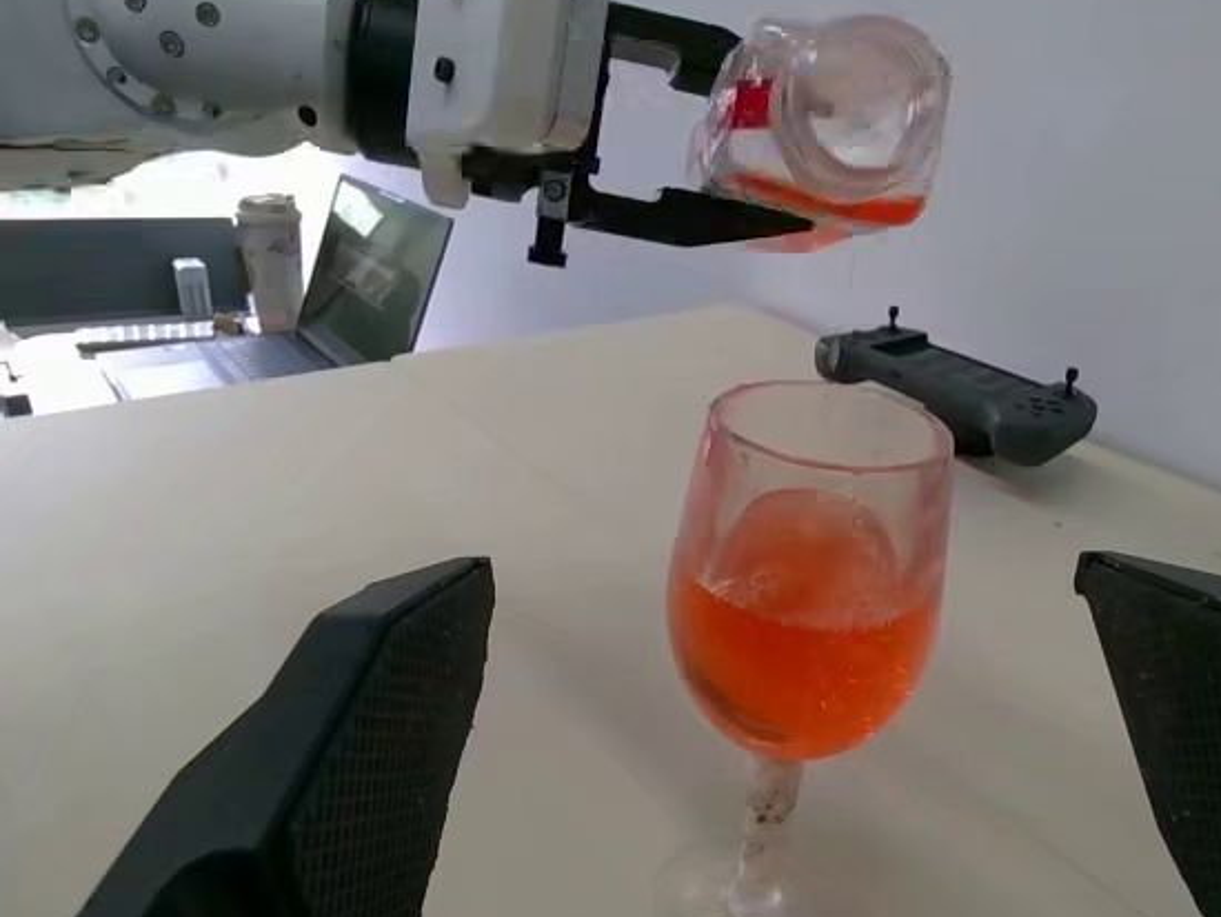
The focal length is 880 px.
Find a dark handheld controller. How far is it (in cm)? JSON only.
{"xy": [955, 391], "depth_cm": 61.3}
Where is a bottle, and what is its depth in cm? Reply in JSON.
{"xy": [824, 125], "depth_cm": 23.6}
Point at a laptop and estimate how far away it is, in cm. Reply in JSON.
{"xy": [378, 247], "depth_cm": 106.2}
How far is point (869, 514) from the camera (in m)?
0.202
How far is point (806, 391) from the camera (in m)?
0.229
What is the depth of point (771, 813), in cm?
26.2
